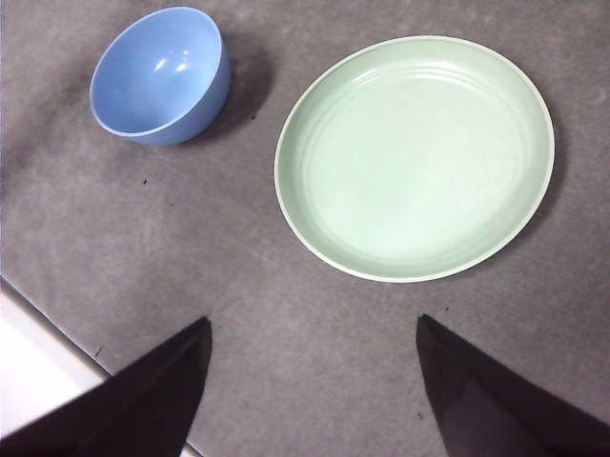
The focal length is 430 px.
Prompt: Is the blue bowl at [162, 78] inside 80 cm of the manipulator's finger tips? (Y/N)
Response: Y

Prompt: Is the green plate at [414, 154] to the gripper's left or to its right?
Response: Relative to the end effector, the green plate at [414, 154] falls on the right.

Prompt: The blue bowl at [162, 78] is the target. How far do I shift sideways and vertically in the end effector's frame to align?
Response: The sideways and vertical offset from the gripper's axis to the blue bowl at [162, 78] is 6.0 in left and 2.1 in up.

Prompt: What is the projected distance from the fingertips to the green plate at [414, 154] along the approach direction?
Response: Depth-wise, along the approach, the green plate at [414, 154] lies in front of the fingers by 9.2 in.

